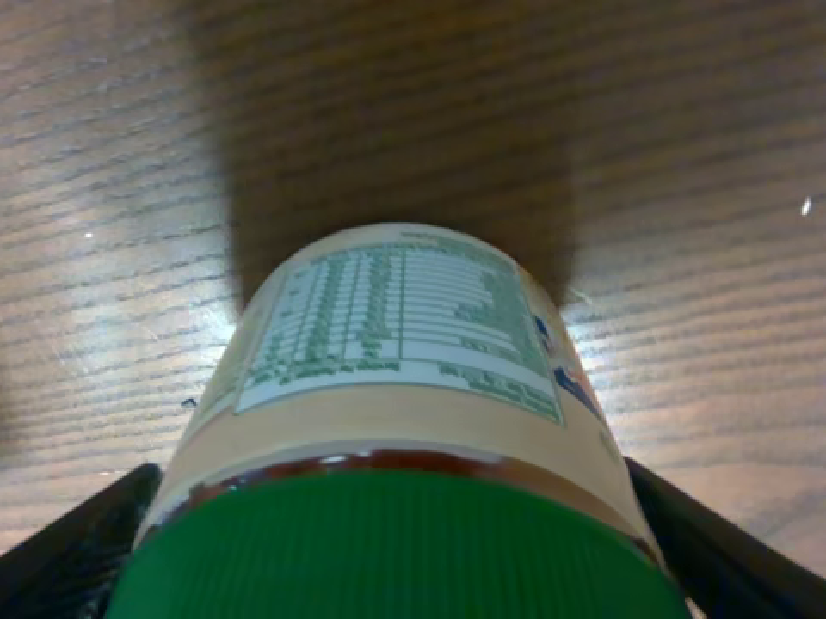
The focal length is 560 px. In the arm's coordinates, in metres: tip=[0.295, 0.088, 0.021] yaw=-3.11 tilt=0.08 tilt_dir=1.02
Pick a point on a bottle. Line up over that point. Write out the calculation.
Bottle: at (394, 484)
Where the gripper would land: (383, 388)
Error right in the image ≈ 0.003 m
Error up in the image ≈ 0.031 m (as if seen from straight overhead; perspective puts the point's pixel below the landing spot)
Image right, in the arm's axes = (cos(yaw), sin(yaw)) = (cos(-3.11), sin(-3.11)) = (-1.000, -0.032)
Image up, in the arm's axes = (-sin(yaw), cos(yaw)) = (0.032, -1.000)
Move = error right × image right + error up × image up = 0.003 × (-1.000, -0.032) + 0.031 × (0.032, -1.000) = (-0.002, -0.031) m
Target = tip + move = (0.295, 0.088) + (-0.002, -0.031) = (0.293, 0.057) m
Distance to move = √((-0.002)² + (-0.031)²) = 0.031 m
Lined up to begin with (within 0.02 m)? 0.031 ≥ 0.02, so no
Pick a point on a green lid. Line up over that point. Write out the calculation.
Green lid: at (360, 544)
Where the gripper would land: (383, 388)
Error right in the image ≈ 0.000 m
Error up in the image ≈ 0.029 m (as if seen from straight overhead; perspective puts the point's pixel below the landing spot)
Image right, in the arm's axes = (cos(yaw), sin(yaw)) = (cos(-3.11), sin(-3.11)) = (-1.000, -0.032)
Image up, in the arm's axes = (-sin(yaw), cos(yaw)) = (0.032, -1.000)
Move = error right × image right + error up × image up = 0.000 × (-1.000, -0.032) + 0.029 × (0.032, -1.000) = (0.001, -0.029) m
Target = tip + move = (0.295, 0.088) + (0.001, -0.029) = (0.296, 0.059) m
Distance to move = √(0.001² + (-0.029)²) = 0.029 m
Lined up to begin with (within 0.02 m)? 0.029 ≥ 0.02, so no
